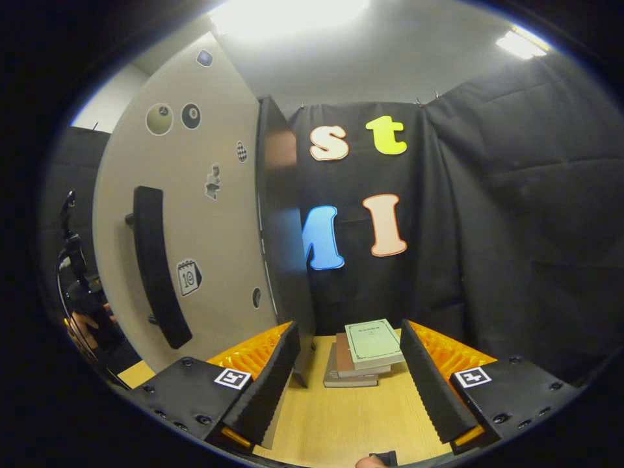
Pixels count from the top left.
How far away from the viewer does pixel column 340, row 318 sit? Roughly is fine.
=> 32 inches
quick check: pixel column 389, row 298 or pixel column 266, row 253 closer to cam?
=> Pixel column 266, row 253
Work out how far pixel column 300, row 241 is from the camera's viewpoint. Roughly is fine.
=> 27 inches
Estimate the camera's range to pixel column 450, row 356. Roughly is fine.
=> 3 inches
Does pixel column 426, row 375 lie beyond 1.9 inches of the camera? Yes or no?
=> Yes
How far is it from pixel column 300, row 241 over to pixel column 340, row 318? Roughly is fine.
=> 17 inches
Can you tell how far pixel column 434, row 114 is from the camera? Roughly is fine.
=> 29 inches
